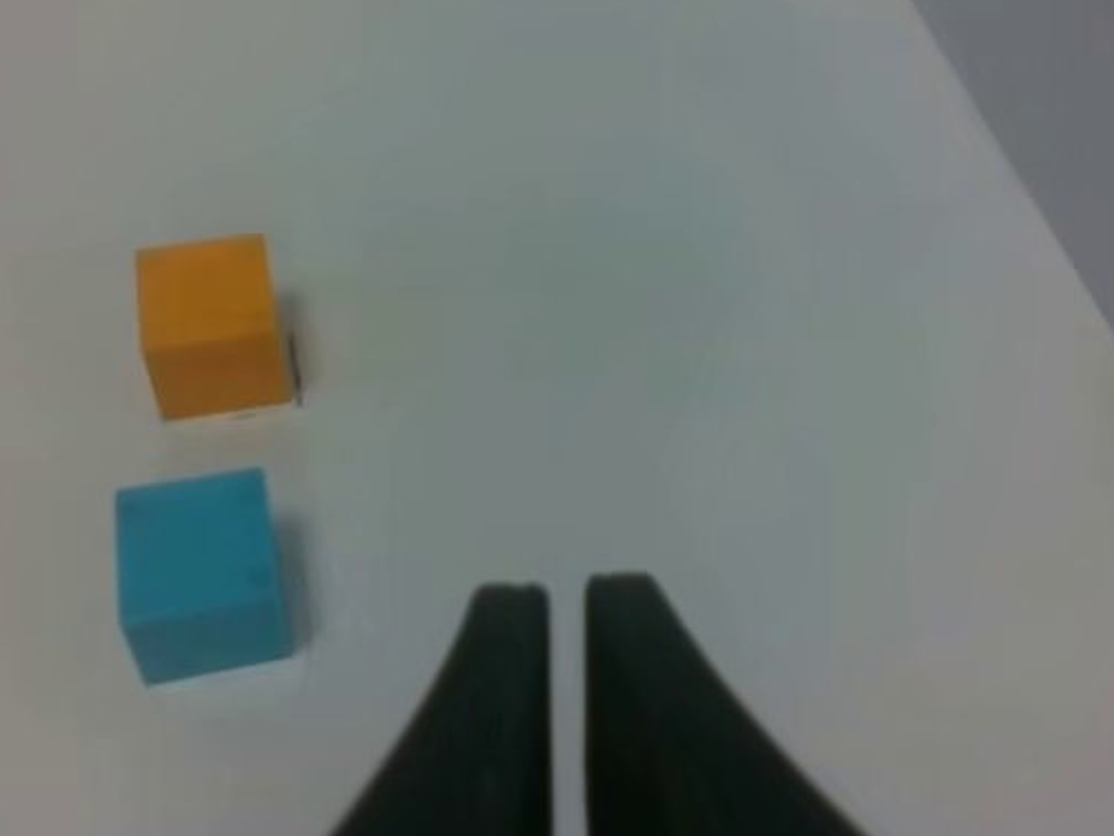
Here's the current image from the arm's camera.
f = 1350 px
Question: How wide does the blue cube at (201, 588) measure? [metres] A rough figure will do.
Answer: About 0.04m.

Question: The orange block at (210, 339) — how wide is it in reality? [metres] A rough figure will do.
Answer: About 0.04m.

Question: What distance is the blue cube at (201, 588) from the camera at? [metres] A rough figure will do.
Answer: About 0.36m.

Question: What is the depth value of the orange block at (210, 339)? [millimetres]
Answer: About 410mm.

